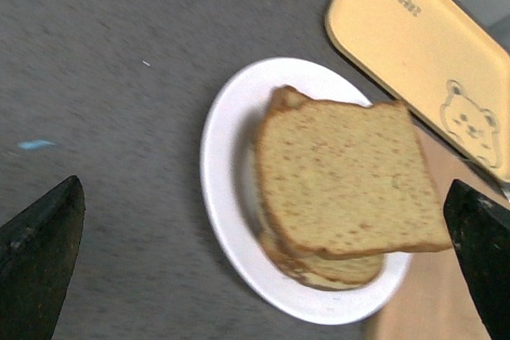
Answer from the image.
From the fingertips, the distance to the plate located at (237, 109) comes to 219 mm.
